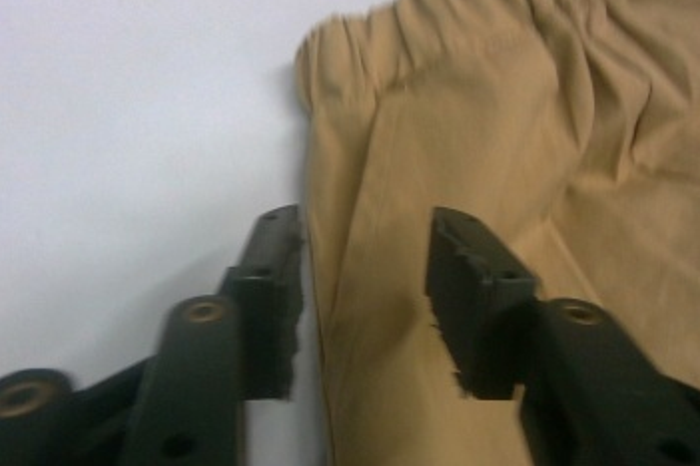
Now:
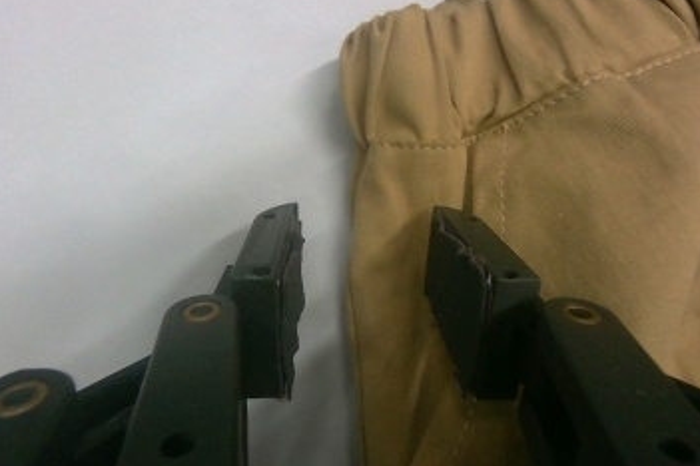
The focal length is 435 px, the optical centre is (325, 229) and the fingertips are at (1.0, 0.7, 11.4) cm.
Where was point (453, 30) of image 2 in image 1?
[367, 30]
